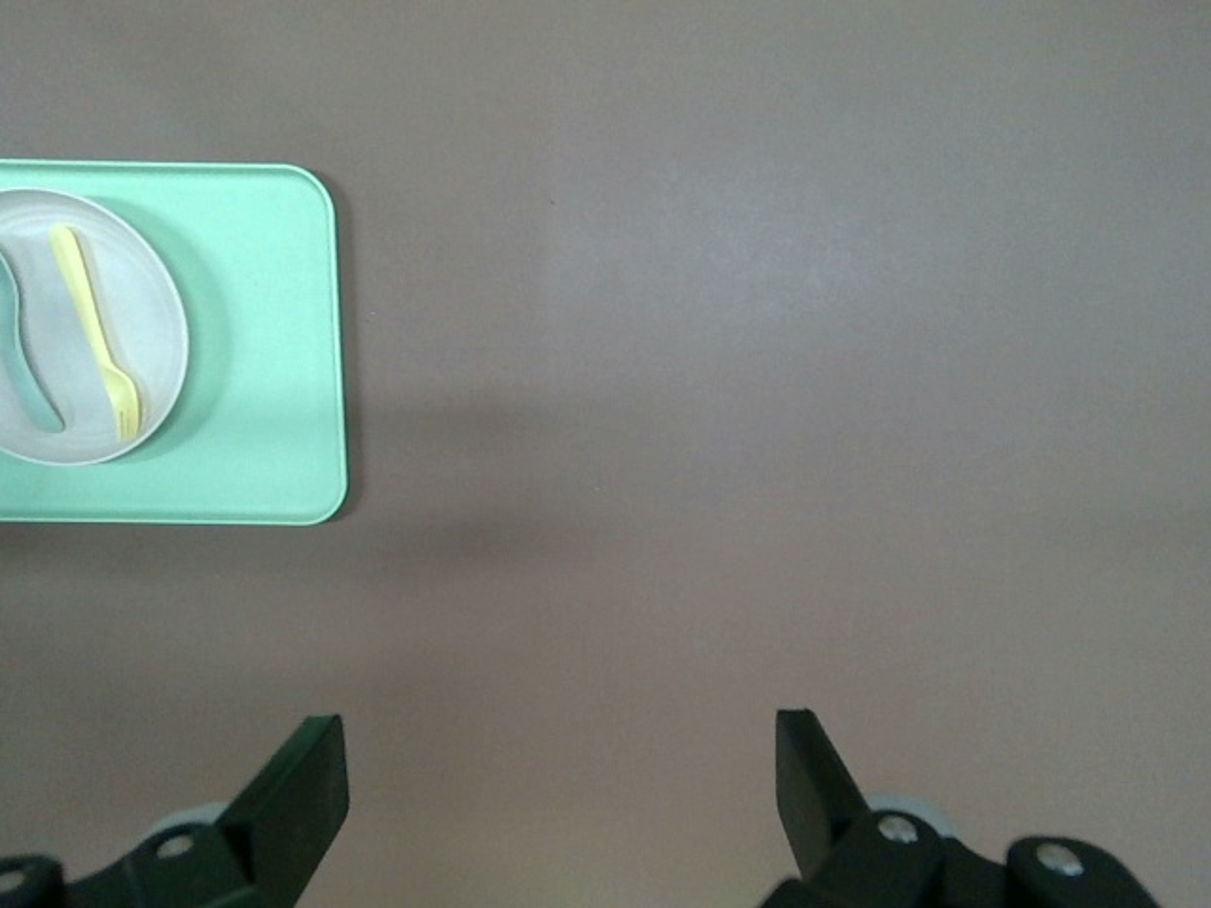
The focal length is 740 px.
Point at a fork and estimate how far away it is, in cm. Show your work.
Position in the image: (65, 244)
Edge pixels: (60, 226), (135, 436)
Apparent size = √((135 − 60)² + (436 − 226)²) = 223 px
Real size ≈ 15.8 cm
Depth = focal length × real size ÷ apparent size = 740 × 15.8 ÷ 223 = 52.4 cm
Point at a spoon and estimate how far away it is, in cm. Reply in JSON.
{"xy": [31, 396], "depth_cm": 54.3}
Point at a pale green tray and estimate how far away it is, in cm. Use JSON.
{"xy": [250, 443], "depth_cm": 55.9}
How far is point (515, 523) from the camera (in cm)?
57.3
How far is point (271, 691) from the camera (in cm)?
60.1
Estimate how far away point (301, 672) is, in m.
0.597
